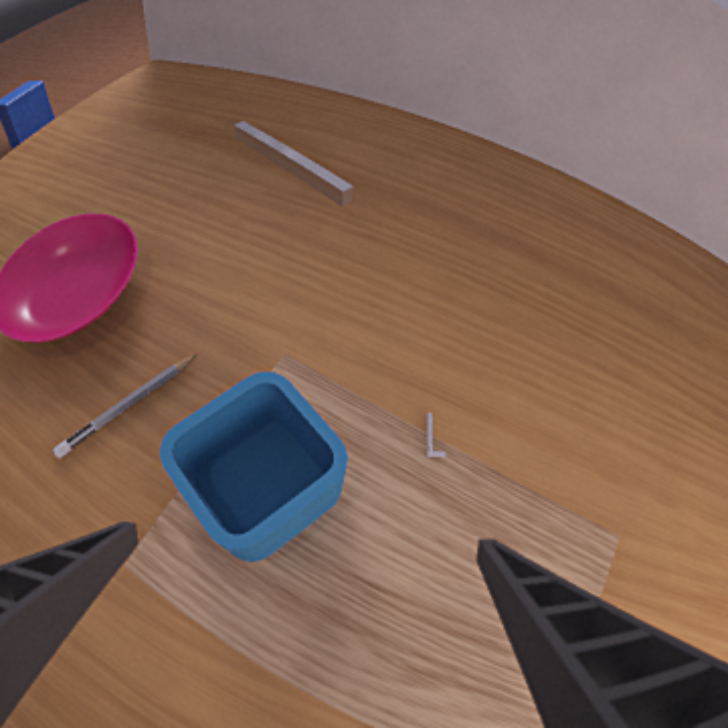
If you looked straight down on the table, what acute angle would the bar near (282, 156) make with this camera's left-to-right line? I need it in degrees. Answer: 44
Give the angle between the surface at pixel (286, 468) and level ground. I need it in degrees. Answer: 0
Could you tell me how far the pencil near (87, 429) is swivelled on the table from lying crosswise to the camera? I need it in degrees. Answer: 43
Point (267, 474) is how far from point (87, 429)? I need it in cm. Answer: 14.7
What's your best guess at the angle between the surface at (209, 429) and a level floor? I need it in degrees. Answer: 89
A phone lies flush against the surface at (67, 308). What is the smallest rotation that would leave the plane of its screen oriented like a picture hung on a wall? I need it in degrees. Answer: 90
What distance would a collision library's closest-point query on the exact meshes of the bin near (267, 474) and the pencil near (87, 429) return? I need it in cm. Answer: 6.9
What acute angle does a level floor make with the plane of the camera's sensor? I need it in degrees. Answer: 32
